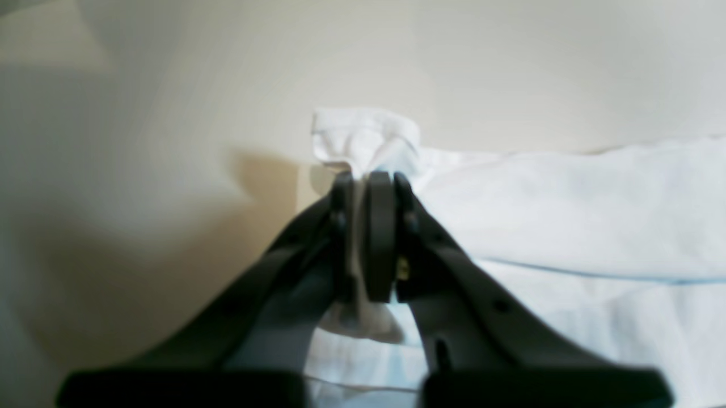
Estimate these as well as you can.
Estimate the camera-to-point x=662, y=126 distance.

14.6 cm

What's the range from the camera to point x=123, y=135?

23.0 cm

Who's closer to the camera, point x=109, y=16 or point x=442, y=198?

point x=442, y=198

